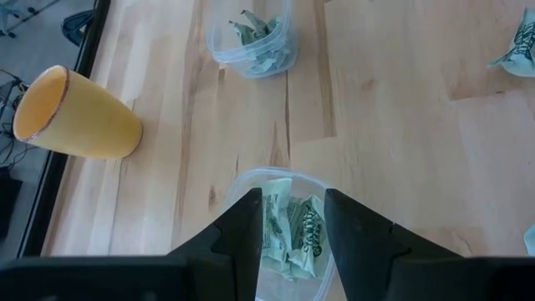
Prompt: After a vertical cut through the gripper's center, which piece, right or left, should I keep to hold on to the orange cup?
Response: Left.

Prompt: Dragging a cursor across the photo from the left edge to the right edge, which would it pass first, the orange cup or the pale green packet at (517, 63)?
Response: The orange cup.

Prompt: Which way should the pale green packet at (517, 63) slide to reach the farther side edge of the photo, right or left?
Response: Left.

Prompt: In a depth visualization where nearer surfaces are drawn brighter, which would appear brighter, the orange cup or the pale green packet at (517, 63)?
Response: The pale green packet.

